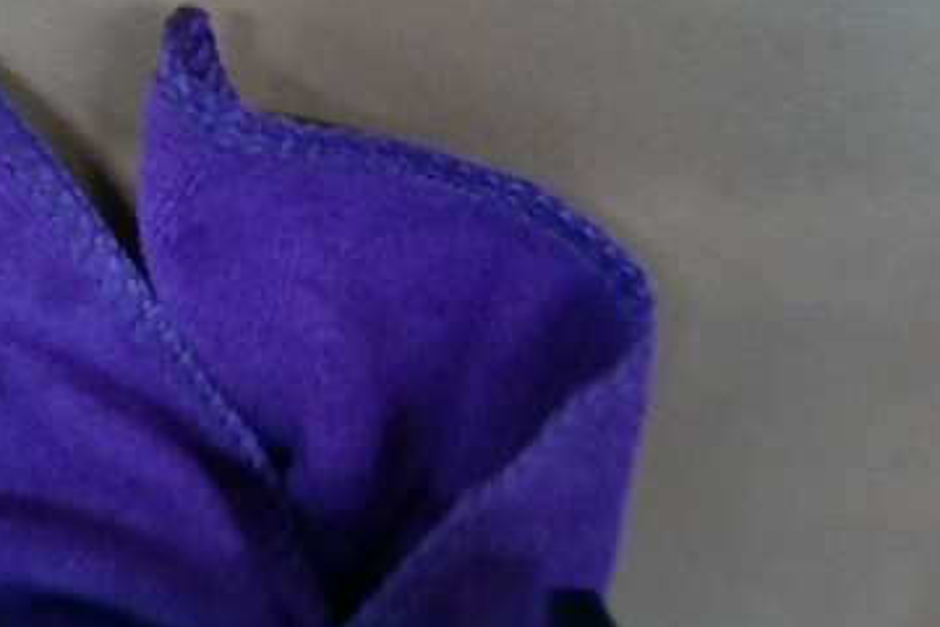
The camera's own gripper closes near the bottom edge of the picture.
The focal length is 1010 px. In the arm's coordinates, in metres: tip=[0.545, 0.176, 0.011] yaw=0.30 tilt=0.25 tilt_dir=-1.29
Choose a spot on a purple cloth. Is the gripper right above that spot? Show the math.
Purple cloth: pixel (257, 497)
Where the gripper would land: (263, 609)
Gap right in the image ≈ 0.001 m
Gap up in the image ≈ 0.026 m
Image right, in the arm's axes = (cos(yaw), sin(yaw)) = (cos(0.30), sin(0.30)) = (0.955, 0.296)
Image up, in the arm's axes = (-sin(yaw), cos(yaw)) = (-0.296, 0.955)
Move = gap right · image right + gap up · image up = 0.001 · (0.955, 0.296) + 0.026 · (-0.296, 0.955) = (-0.007, 0.025) m
New position = tip + move = (0.545, 0.176) + (-0.007, 0.025) = (0.538, 0.201) m
Length of the move = √((-0.007)² + 0.025²) = 0.026 m
Lined up (within 0.02 m)? 0.026 ≥ 0.02, so no
